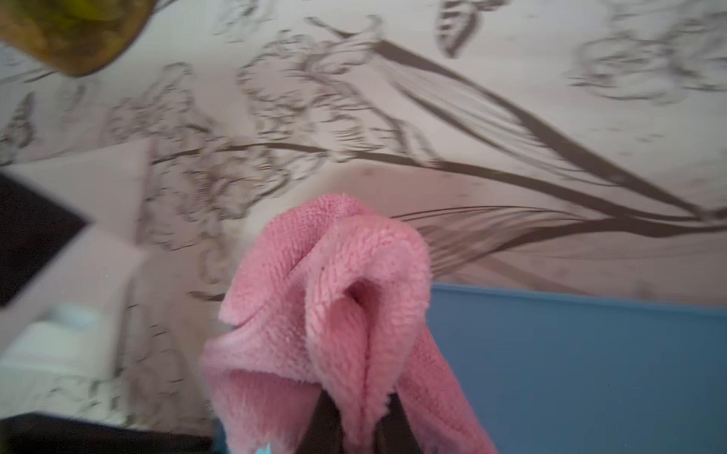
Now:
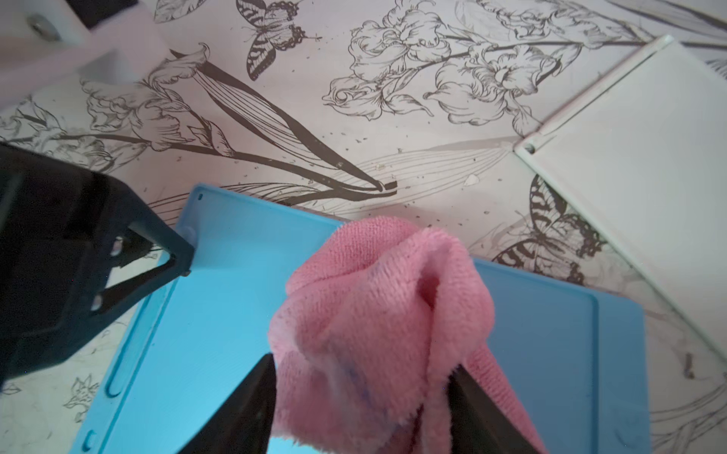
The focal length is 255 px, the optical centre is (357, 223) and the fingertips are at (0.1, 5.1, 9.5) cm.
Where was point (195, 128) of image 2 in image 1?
[382, 130]
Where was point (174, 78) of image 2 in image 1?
[343, 65]
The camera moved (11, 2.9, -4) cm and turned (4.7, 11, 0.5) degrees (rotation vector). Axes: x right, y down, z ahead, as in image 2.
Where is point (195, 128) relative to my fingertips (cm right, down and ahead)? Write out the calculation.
In image 1: (382, 130)
Lens distortion: small
With the camera's turn undone = (382, 130) rotated by (-4.7, -11, -0.5) degrees = (332, 153)
Parallax in x = 332 - 195 = 137 px
Pixels from centre = 332 - 357 = -25 px
Depth = (focal length * move right - pixels from centre * move ahead) / parallax = (255 * 11 - (-25) * (-4)) / 137 = (2805 - 100) / 137 = 2705 / 137 = 19.7 cm
Right of the camera: about -12.5 cm
Down from the camera: about -6.9 cm
Offset = (right, down, depth) - fingertips = (-12.5, -6.9, 19.7) - (0.1, 5.1, 9.5) = (-12.6, -12.0, 10.2) cm
Between the fingers? no
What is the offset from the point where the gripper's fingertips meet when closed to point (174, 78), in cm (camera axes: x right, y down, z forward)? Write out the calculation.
In image 1: (343, 65)
Lens distortion: small
With the camera's turn undone = (343, 65) rotated by (-4.7, -11, -0.5) degrees = (293, 89)
Parallax in x = 293 - 174 = 119 px
Pixels from centre = 293 - 357 = -64 px
Depth = (focal length * move right - pixels from centre * move ahead) / parallax = (255 * 11 - (-64) * (-4)) / 119 = (2805 - 256) / 119 = 2549 / 119 = 21.4 cm
Right of the camera: about -15.4 cm
Down from the camera: about -11.4 cm
Offset = (right, down, depth) - fingertips = (-15.4, -11.4, 21.4) - (0.1, 5.1, 9.5) = (-15.5, -16.5, 11.9) cm
Between the fingers? no
